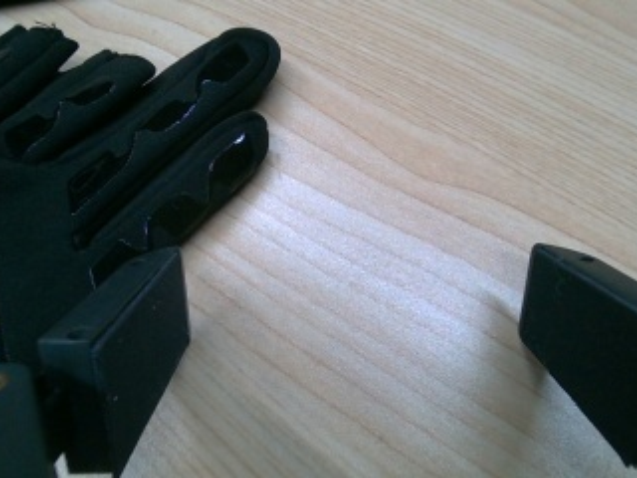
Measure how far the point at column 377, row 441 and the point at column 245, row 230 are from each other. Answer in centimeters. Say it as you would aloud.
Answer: Six centimetres
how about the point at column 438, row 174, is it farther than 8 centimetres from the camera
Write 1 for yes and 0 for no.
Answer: 1
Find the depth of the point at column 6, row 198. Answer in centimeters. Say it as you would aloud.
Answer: Eleven centimetres
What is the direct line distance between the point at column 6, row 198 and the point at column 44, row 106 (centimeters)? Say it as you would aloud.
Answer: Three centimetres
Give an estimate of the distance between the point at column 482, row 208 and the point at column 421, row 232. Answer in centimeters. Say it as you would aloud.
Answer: Two centimetres
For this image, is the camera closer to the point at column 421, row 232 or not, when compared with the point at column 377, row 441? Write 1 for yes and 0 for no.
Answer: 0
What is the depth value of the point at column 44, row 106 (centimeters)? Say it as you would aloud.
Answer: Twelve centimetres
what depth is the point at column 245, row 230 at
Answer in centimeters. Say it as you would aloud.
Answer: Twelve centimetres
